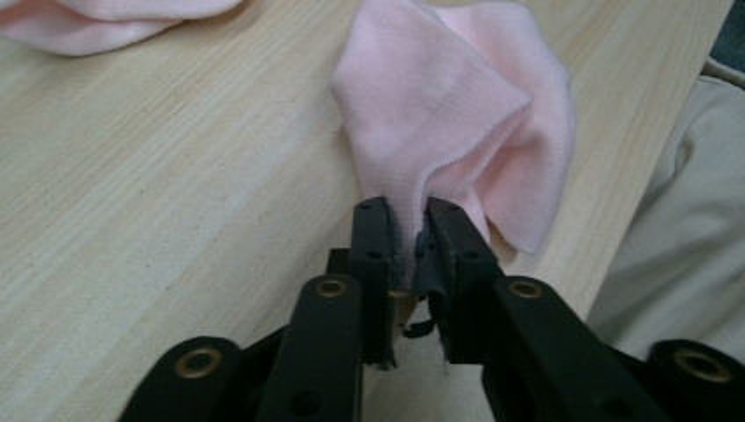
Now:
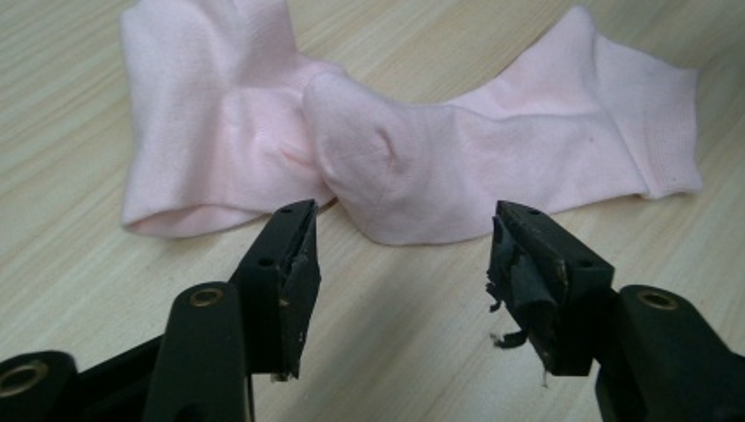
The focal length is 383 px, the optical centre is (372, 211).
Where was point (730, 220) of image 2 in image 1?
[644, 23]
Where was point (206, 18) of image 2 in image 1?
out of view
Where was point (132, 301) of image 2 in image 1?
[14, 123]
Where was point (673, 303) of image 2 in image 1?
on the gripper
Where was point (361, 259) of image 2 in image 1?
[277, 70]
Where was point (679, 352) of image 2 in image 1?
on the gripper
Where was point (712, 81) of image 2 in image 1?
out of view
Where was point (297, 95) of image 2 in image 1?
out of view
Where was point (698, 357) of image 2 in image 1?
on the gripper
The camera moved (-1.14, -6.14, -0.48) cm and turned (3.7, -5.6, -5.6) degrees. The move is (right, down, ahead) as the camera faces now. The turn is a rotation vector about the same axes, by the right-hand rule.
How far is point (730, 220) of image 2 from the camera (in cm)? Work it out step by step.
In image 1: (644, 23)
Lens distortion: small
With the camera's turn undone = (644, 23) rotated by (-3.7, 5.6, 5.6) degrees = (713, 69)
Parallax in y = 69 - 220 = -151 px
Pixels from centre = 69 - 211 = -142 px
Depth = (focal length × move down - pixels from centre × move ahead) / parallax = (383 × (-6.14) - (-142) × (-0.48)) / (-151) = (-2351.62 - 68.16) / (-151) = -2419.78 / (-151) = 16.0 cm
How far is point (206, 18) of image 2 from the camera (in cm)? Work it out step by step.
In image 1: out of view, so can't triangulate
Depth by eye ≈ 13.9 cm
